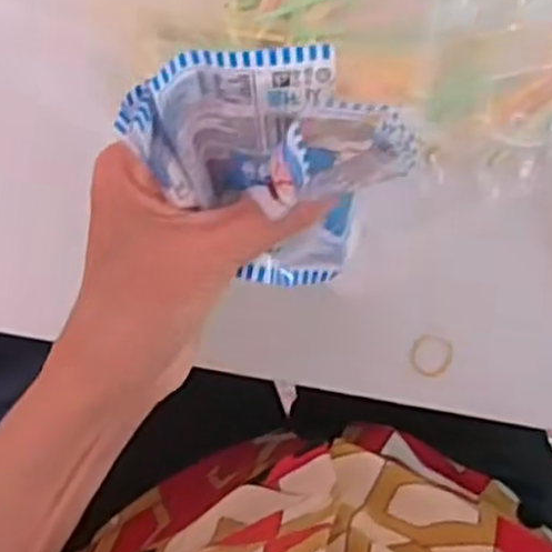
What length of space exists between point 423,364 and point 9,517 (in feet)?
0.71

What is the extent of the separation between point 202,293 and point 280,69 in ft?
0.28

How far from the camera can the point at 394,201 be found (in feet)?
1.41

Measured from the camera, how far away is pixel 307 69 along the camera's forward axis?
0.26m

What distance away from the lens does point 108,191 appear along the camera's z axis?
0.30 meters

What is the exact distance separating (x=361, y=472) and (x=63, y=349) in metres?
0.17

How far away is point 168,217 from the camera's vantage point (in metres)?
0.29

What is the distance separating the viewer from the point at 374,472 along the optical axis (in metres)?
0.41

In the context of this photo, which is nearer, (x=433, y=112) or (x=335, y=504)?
(x=335, y=504)

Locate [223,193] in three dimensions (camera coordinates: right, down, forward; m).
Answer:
(-0.020, -0.032, 0.314)

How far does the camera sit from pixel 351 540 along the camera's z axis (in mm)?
360

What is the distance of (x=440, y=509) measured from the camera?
1.332ft

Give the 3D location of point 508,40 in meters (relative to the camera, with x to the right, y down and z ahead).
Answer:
(0.126, -0.128, 0.431)

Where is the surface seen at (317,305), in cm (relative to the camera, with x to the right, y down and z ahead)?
(2.2, 1.5, 43.4)

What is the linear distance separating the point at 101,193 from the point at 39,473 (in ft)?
0.34

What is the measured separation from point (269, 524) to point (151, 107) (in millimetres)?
199

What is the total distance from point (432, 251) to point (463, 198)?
0.106ft

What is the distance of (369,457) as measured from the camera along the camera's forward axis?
0.41 meters

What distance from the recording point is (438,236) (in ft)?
1.41
